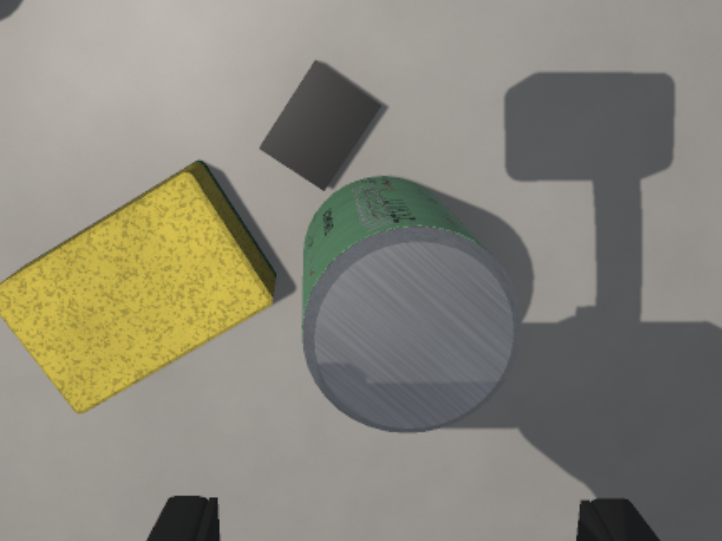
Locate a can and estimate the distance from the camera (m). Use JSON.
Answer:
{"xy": [404, 309], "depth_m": 0.230}

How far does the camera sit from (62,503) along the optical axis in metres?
0.365

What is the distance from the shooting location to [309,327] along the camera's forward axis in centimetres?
23.1

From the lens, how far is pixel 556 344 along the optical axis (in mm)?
359

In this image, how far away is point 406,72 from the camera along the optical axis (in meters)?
0.315

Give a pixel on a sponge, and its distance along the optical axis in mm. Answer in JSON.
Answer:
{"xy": [138, 288], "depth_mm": 294}

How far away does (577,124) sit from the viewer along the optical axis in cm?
32.8

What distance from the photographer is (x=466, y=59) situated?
315mm

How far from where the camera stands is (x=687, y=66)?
1.063 feet

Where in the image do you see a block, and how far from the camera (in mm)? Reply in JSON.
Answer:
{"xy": [320, 126], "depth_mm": 302}

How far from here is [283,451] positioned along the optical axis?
365mm
